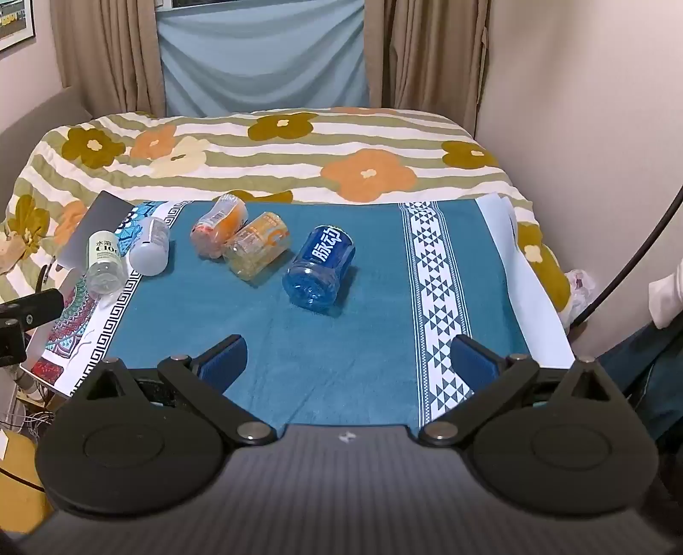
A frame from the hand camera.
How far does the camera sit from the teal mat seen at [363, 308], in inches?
The camera is 14.8 in from the teal mat seen at [363, 308].
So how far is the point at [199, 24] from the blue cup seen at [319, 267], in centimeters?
My estimate is 158.4 cm.
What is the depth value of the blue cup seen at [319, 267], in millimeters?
339 mm or so.
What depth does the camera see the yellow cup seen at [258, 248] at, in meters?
0.378 m or so.
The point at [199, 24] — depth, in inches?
Roughly 44.2 in.
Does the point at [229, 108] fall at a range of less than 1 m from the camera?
No.
